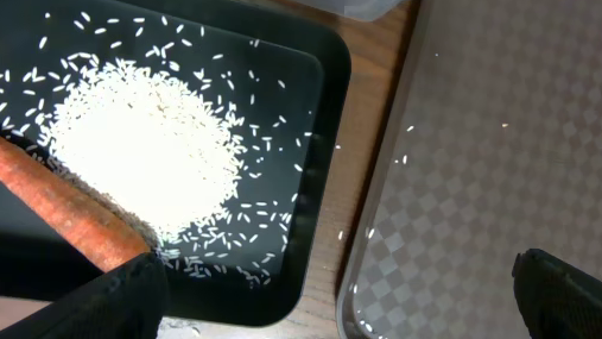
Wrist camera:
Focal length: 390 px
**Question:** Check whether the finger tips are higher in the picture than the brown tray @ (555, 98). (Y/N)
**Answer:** N

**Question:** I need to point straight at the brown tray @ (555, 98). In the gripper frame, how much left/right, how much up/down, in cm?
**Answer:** 18.0 centimeters to the right, 4.0 centimeters down

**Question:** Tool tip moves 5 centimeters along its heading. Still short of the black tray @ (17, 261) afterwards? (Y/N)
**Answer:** Y

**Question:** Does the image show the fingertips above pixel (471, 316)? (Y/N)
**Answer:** Y

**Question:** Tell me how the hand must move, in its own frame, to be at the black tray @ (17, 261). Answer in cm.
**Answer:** 19.6 centimeters to the left, 9.9 centimeters down, 10.4 centimeters forward

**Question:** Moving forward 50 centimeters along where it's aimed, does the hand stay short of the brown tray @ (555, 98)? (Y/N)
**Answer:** N

